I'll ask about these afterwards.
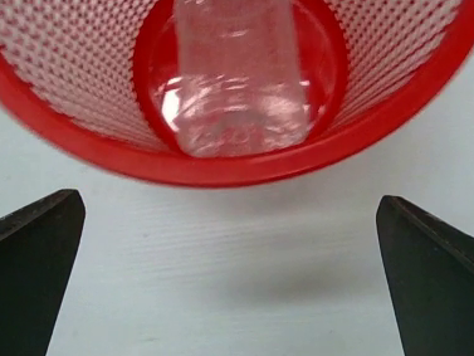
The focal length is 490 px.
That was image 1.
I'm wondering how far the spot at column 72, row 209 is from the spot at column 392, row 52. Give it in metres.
0.219 metres

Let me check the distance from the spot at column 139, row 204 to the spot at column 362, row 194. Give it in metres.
0.185 metres

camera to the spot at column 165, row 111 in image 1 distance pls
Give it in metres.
0.418 metres

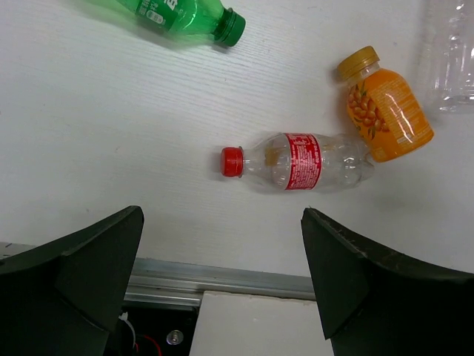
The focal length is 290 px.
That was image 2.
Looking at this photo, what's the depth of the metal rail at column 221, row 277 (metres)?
0.353 metres

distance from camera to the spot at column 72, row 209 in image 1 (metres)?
0.146 metres

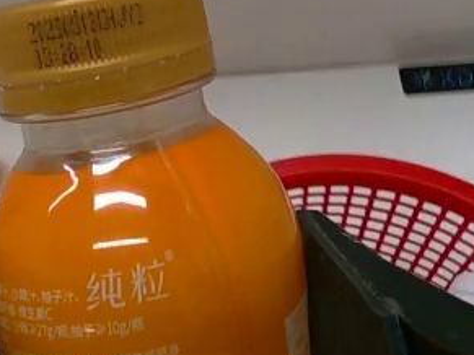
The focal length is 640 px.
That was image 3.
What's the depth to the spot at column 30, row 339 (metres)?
0.085 metres

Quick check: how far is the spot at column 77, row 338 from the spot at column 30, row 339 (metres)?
0.018 metres

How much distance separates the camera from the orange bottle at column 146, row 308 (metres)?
0.103 metres

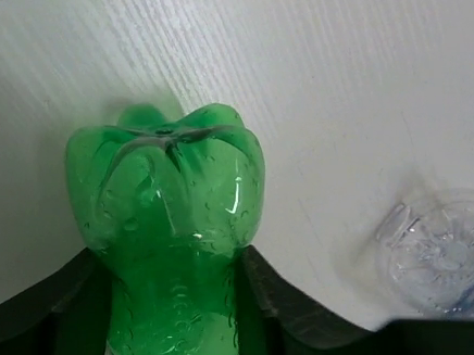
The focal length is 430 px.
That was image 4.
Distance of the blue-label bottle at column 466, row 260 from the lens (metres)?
0.261 metres

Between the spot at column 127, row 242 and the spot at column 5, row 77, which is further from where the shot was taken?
The spot at column 5, row 77

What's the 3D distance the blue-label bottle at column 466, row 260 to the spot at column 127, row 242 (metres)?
0.224 metres

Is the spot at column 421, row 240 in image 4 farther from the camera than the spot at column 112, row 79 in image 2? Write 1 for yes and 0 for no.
0

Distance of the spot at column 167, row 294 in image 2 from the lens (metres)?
0.341 metres

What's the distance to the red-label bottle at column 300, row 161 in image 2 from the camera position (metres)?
0.278 metres

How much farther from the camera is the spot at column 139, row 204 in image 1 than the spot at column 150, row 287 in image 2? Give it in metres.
0.076 metres

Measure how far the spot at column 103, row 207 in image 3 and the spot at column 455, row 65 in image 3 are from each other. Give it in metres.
0.576 metres

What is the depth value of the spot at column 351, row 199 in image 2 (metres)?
0.365 metres

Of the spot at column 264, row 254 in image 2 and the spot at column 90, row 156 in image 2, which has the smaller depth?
The spot at column 90, row 156 in image 2

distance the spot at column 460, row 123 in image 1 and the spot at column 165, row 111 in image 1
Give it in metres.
0.249 metres

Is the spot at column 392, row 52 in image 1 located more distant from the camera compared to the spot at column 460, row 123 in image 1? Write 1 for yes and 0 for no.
0

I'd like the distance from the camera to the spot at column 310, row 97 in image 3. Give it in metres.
0.611 metres

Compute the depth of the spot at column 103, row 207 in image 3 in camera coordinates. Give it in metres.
0.109 metres

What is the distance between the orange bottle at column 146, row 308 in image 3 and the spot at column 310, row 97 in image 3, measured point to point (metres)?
0.524 metres

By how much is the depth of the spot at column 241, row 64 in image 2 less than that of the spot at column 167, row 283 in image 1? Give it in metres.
0.097 metres

